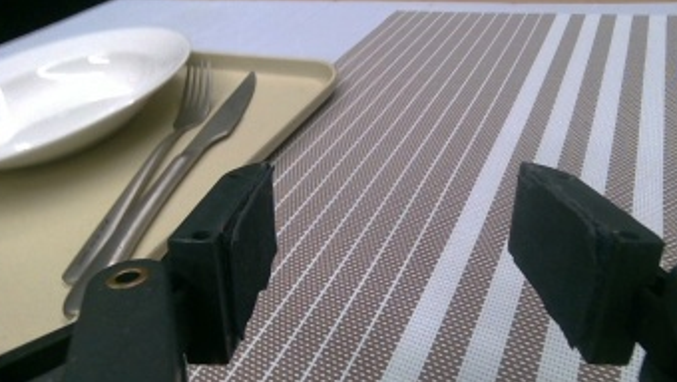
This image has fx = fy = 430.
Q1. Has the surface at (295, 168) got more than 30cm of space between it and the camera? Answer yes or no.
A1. no

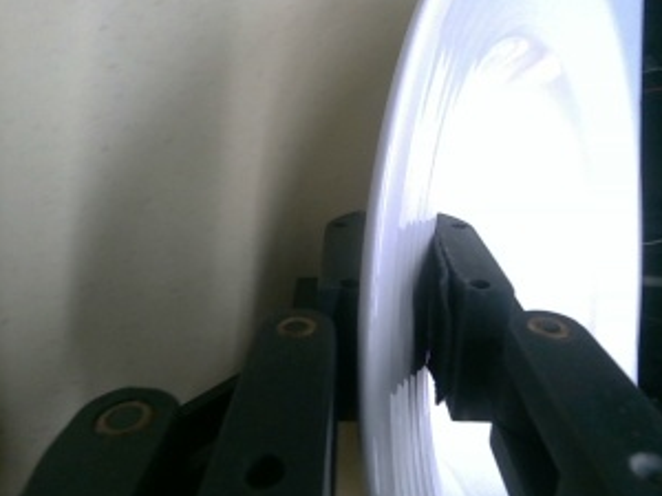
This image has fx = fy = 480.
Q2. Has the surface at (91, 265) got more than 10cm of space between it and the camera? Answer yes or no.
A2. no

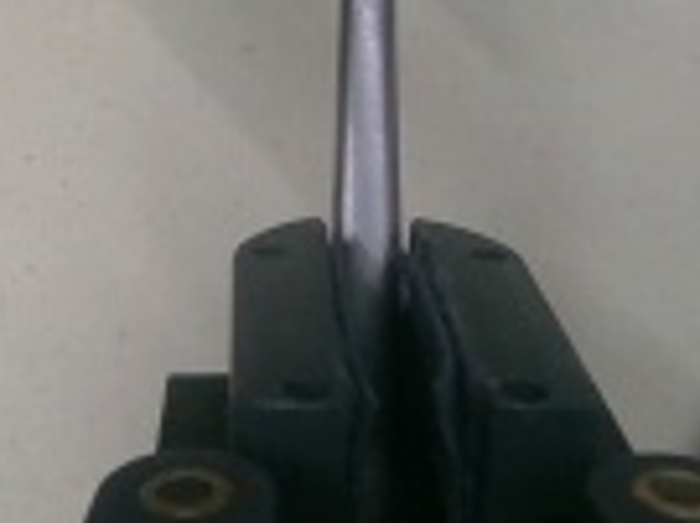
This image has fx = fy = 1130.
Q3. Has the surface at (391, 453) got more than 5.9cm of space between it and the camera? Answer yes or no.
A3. yes

